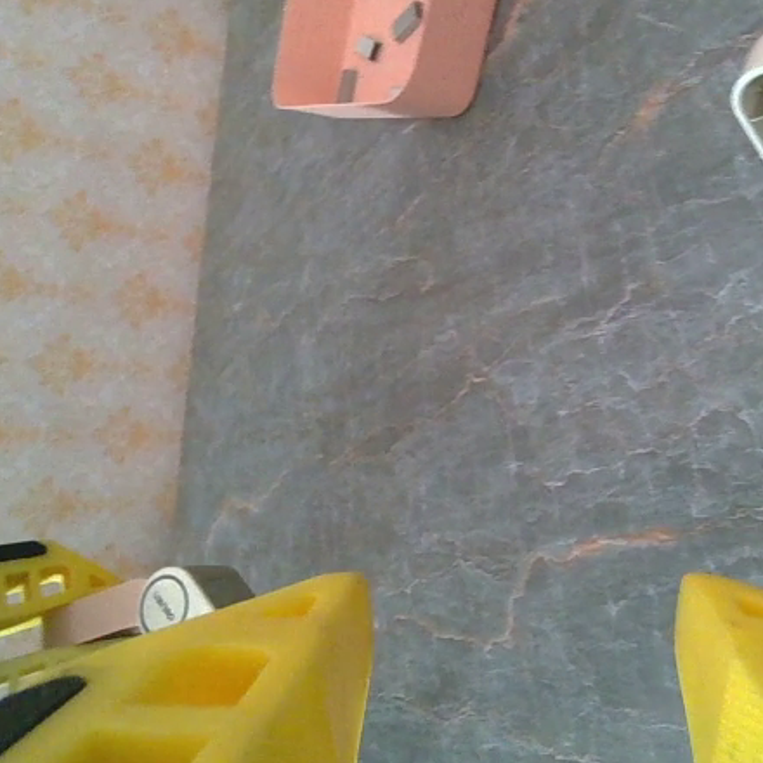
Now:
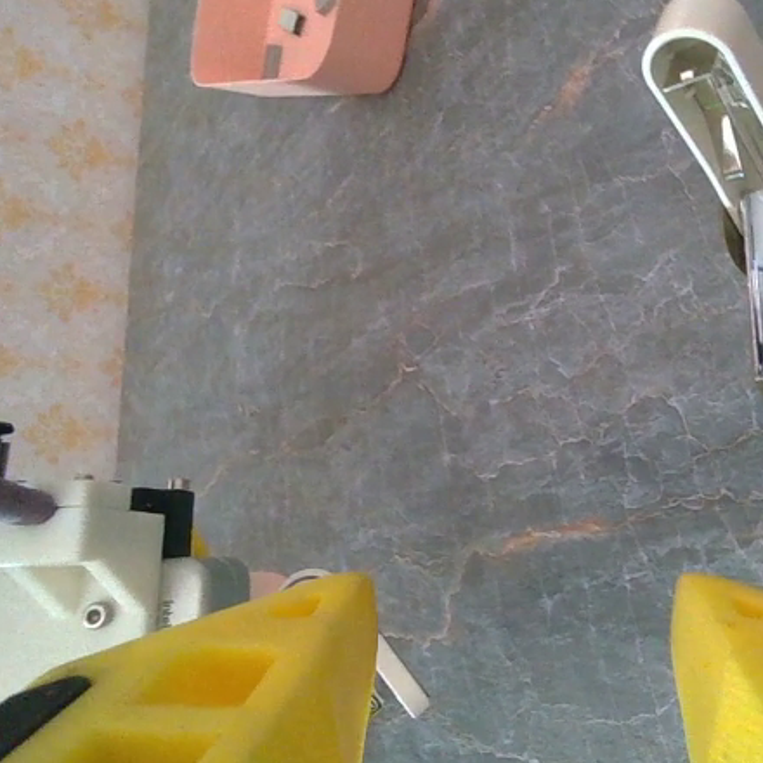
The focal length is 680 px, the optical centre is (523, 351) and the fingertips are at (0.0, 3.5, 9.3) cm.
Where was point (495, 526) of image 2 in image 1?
[561, 532]
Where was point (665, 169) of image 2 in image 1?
[738, 192]
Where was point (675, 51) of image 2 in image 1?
out of view
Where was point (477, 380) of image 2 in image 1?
[546, 391]
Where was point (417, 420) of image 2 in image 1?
[483, 429]
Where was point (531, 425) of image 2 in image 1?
[599, 436]
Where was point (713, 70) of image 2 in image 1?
out of view
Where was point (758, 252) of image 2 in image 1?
out of view
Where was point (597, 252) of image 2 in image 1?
[669, 270]
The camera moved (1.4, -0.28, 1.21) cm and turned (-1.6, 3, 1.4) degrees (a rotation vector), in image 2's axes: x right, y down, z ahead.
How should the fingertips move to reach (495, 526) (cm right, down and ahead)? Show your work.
Same point in image 1: (561, 532)
Lens distortion: small
Corrected for the turn = (561, 532) rotated by (1.6, -3, -1.4) degrees = (529, 511)
Shift in x = 529 − 495 = 34 px
Pixels from centre = 529 − 523 = 6 px
Depth = (focal length × move right − pixels from centre × move ahead) / shift = (680 × 1.4 − 6 × 1.21) / 34 = (952 − 7.26) / 34 = 944.74 / 34 = 27.8 cm
Right of the camera = (x − centre x) × depth / focal length = (495 − 523) × 27.8 / 680 = -1.1 cm
Down from the camera = (y − centre y) × depth / focal length = (526 − 351) × 27.8 / 680 = 7.2 cm
Offset = (right, down, depth) − fingertips = (-1.1, 7.2, 27.8) − (0.0, 3.5, 9.3) = (-1.1, 3.7, 18.5) cm
Between the fingers? no
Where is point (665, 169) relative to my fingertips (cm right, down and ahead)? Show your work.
Same point in image 1: (738, 192)
Lens distortion: small
Corrected for the turn = (738, 192) rotated by (1.6, -3, -1.4) degrees = (697, 170)
Shift in x = 697 − 665 = 32 px
Pixels from centre = 697 − 523 = 174 px
Depth = (focal length × move right − pixels from centre × move ahead) / shift = (680 × 1.4 − 174 × 1.21) / 32 = (952 − 210.54) / 32 = 741.46 / 32 = 23.2 cm
Right of the camera = (x − centre x) × depth / focal length = (665 − 523) × 23.2 / 680 = 4.8 cm
Down from the camera = (y − centre y) × depth / focal length = (169 − 351) × 23.2 / 680 = -6.2 cm
Offset = (right, down, depth) − fingertips = (4.8, -6.2, 23.2) − (0.0, 3.5, 9.3) = (4.8, -9.7, 13.9) cm
Between the fingers? no
